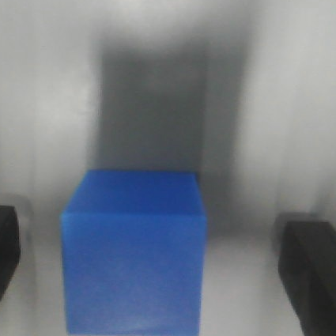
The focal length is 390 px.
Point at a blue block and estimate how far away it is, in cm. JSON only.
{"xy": [134, 253], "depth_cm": 9.4}
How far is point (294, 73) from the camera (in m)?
0.120
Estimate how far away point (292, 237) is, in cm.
11.8
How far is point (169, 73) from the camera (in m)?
0.119
